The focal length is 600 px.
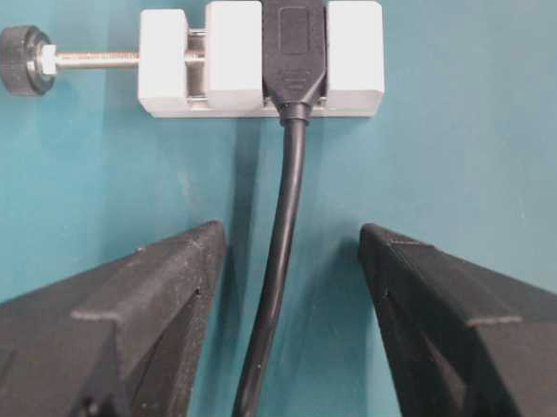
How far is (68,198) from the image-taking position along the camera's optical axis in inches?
6.55

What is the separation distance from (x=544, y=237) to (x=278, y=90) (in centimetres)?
8.3

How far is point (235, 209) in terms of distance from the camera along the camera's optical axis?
0.545 feet

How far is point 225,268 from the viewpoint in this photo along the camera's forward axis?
0.536ft

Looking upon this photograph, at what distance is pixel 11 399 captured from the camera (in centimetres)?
6.5

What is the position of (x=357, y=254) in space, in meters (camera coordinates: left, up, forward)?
(-0.021, -0.012, 0.163)

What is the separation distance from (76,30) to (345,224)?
0.315 ft

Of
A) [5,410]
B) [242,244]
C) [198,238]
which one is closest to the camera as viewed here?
[5,410]

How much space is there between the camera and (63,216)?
16.5 centimetres

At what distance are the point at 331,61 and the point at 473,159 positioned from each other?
0.172ft

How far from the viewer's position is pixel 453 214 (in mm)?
164

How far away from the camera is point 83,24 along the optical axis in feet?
0.574

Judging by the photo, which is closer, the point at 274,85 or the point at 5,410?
the point at 5,410

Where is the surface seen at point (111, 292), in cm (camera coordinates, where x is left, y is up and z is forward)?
(2.6, -1.3, 9.3)

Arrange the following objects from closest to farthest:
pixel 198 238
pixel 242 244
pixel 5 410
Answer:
pixel 5 410 < pixel 198 238 < pixel 242 244

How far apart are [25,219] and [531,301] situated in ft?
0.432

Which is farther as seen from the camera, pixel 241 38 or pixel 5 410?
pixel 241 38

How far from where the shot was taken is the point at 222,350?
16.0 cm

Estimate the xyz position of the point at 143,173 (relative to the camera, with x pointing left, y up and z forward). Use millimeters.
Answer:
(38, 10, 168)

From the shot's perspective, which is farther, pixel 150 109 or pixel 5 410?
pixel 150 109

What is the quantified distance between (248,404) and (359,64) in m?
0.088

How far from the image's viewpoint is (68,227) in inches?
6.49

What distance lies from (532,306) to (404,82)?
0.319 ft
